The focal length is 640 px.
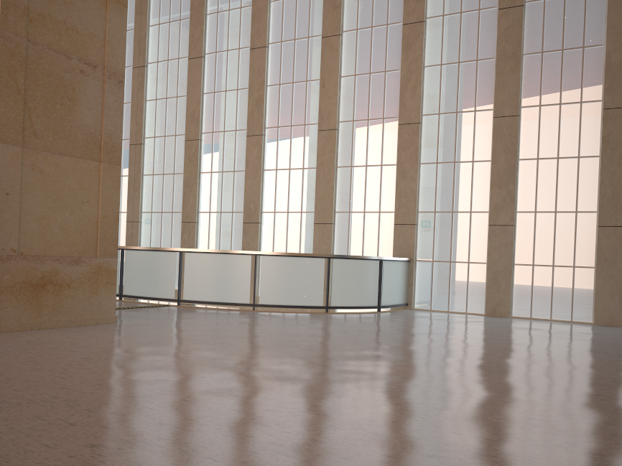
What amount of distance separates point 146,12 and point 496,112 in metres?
16.8

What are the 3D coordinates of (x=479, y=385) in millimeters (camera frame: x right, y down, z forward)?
(2278, 2069, 8507)

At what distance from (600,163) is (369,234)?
7.88m

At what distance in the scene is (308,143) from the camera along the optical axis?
24.5 metres

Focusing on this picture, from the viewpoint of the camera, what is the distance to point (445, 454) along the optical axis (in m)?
5.35

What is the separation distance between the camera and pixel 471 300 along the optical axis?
20.9m

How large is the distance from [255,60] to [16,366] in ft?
63.6

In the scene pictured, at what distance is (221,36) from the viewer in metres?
26.9

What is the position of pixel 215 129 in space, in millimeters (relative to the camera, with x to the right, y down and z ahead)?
(-4014, -4320, 26844)

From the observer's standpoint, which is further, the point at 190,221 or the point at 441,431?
the point at 190,221

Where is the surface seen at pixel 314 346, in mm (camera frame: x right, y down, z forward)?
(60, 2104, 11695)

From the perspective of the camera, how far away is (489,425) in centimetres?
641

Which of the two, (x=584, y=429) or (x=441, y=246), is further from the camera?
(x=441, y=246)

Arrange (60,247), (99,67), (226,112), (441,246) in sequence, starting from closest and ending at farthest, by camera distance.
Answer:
(60,247)
(99,67)
(441,246)
(226,112)

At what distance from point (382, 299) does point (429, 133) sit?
6104mm

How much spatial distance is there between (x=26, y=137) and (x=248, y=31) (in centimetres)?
1558

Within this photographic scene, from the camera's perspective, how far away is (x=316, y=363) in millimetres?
9776

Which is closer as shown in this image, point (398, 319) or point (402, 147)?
point (398, 319)

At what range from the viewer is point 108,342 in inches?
436

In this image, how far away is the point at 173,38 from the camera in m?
28.3

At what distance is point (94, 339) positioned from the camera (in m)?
11.4

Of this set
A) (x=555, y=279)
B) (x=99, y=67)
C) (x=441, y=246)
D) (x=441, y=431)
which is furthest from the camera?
(x=441, y=246)

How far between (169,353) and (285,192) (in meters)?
15.2
